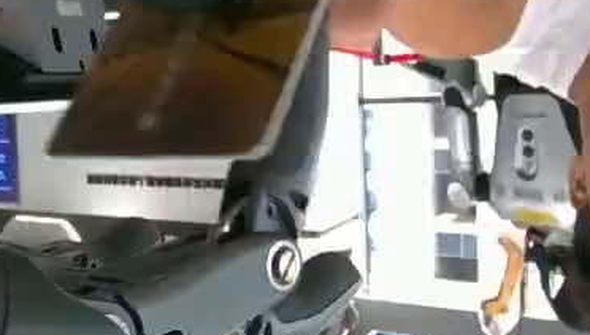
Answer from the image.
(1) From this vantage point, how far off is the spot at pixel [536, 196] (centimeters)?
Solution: Estimated at 177.1 cm.
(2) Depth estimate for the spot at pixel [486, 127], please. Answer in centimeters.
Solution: 206.1 cm from the camera.
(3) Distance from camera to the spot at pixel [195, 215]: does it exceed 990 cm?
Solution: no
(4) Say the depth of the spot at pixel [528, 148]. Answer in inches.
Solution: Somewhere near 70.2 in.
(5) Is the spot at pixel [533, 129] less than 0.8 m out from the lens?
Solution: no
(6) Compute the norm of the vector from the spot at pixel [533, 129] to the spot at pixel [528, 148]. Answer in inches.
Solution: Around 1.9 in.
